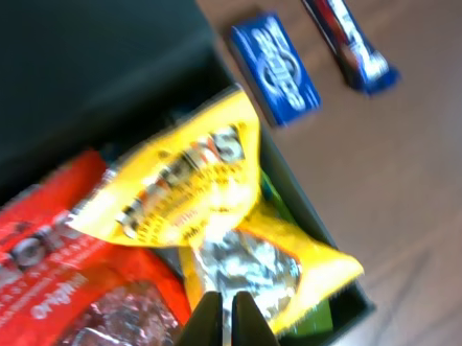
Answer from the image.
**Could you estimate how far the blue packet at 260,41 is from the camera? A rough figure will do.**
About 0.24m.

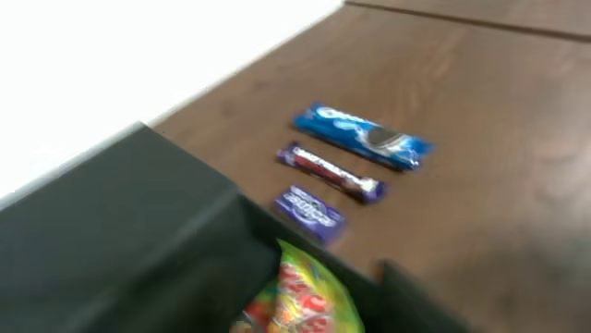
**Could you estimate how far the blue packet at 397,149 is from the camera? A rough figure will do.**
About 0.37m.

